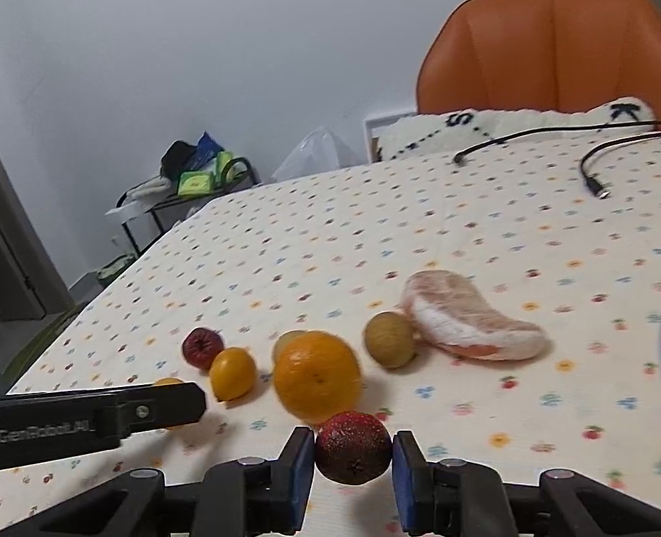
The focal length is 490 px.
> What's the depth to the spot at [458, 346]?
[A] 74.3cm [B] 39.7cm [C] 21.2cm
C
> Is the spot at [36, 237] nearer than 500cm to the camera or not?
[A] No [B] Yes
B
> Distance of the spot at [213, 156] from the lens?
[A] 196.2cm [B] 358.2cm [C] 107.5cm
A
